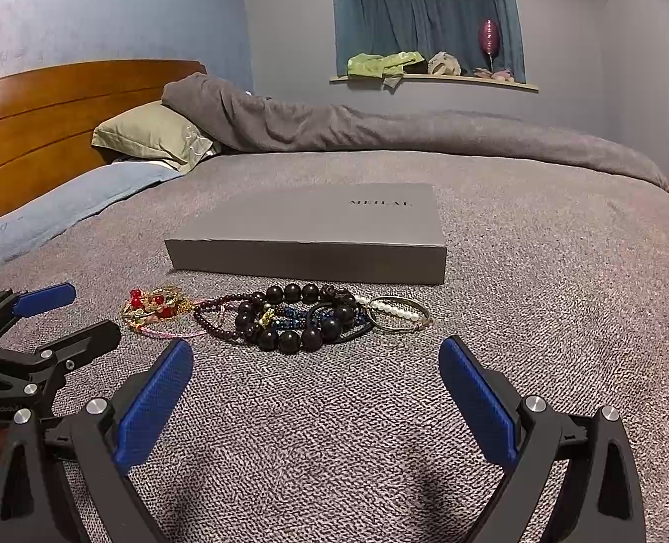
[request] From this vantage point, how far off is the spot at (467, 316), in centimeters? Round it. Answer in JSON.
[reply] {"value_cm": 20}
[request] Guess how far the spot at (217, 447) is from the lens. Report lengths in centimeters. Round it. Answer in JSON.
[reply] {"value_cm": 13}
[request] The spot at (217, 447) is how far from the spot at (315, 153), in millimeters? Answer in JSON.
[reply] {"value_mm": 882}
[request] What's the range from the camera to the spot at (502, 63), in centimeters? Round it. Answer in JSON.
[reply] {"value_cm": 183}
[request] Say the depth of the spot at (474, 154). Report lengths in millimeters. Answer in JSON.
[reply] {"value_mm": 750}
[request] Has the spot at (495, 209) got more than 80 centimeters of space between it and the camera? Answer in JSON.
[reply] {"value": false}
